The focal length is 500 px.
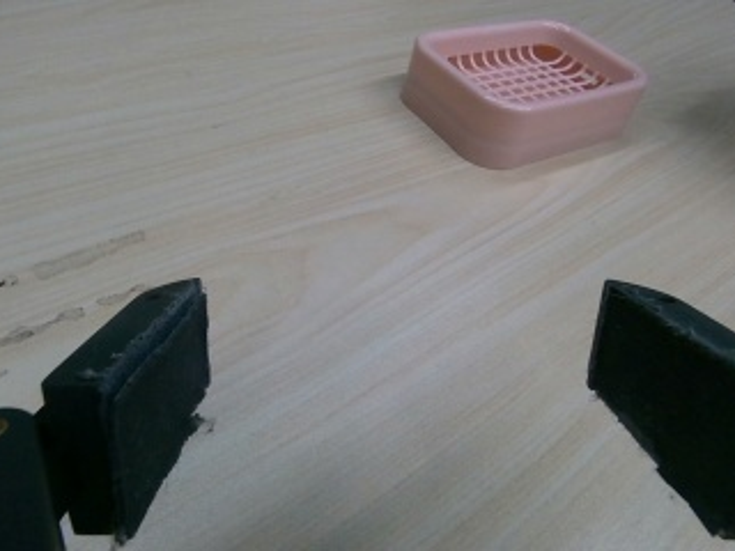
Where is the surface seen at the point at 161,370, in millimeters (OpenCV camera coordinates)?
(-30, 14, 73)

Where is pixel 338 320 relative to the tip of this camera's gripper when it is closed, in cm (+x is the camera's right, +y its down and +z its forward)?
(-1.7, 0.8, 6.5)

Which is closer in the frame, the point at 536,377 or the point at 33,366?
the point at 33,366

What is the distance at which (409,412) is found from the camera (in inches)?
6.30

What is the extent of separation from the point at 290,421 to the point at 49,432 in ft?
0.31

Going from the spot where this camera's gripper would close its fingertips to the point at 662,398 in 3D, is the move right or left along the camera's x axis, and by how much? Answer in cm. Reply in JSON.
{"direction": "right", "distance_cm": 4.3}

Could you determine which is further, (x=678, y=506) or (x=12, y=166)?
(x=12, y=166)

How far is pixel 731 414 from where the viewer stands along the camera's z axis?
2.82 inches

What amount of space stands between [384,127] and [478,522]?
7.68 inches

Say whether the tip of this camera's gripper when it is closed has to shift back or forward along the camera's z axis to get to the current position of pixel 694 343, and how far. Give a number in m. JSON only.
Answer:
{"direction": "back", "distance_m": 0.036}

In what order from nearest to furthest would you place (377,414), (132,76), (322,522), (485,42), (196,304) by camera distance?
(196,304), (322,522), (377,414), (132,76), (485,42)

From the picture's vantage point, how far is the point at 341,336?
17.4cm

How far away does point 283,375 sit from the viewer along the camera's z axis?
16.1 centimetres

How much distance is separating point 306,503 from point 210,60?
0.25 m

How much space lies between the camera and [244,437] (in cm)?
14.6

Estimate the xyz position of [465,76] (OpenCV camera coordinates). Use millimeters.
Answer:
(48, -97, 245)

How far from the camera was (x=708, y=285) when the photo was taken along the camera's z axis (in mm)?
222

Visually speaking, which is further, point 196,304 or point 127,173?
point 127,173

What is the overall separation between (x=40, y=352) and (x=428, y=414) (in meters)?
0.12

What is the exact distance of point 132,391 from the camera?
0.211 ft

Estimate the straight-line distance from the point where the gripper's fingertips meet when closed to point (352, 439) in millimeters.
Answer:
57

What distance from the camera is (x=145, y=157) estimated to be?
220mm

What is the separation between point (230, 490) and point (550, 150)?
223 millimetres

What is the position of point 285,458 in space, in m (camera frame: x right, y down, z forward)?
(-0.024, 0.053, 0.144)

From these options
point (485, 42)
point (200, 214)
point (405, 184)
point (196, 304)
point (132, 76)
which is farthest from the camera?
point (485, 42)

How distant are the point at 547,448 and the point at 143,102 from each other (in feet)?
0.78

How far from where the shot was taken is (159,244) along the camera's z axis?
0.19m
